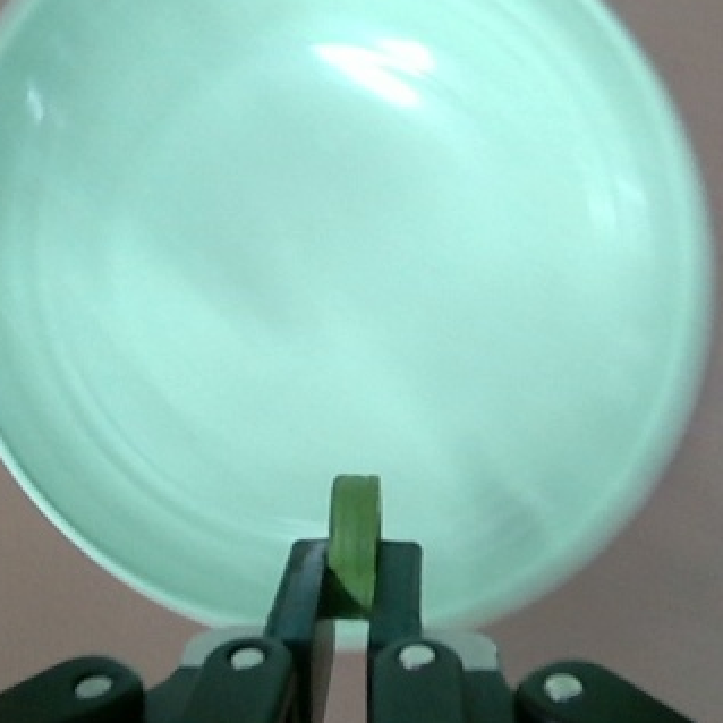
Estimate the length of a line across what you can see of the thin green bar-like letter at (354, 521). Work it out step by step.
Real size ~ 2.3 cm
Edges: (350, 601), (357, 477)
Size in pixels = sqrt((357 - 350)**2 + (601 - 477)**2) = 124 px
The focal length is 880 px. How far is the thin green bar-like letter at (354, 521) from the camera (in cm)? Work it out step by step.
Distance from the camera = focal length * real size / size in pixels = 880 * 2.3 / 124 = 16.3 cm
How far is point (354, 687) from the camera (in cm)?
27.4
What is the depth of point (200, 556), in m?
0.253
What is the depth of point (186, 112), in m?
0.238
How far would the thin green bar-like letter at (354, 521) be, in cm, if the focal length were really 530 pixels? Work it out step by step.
Distance from the camera = focal length * real size / size in pixels = 530 * 2.3 / 124 = 9.8 cm
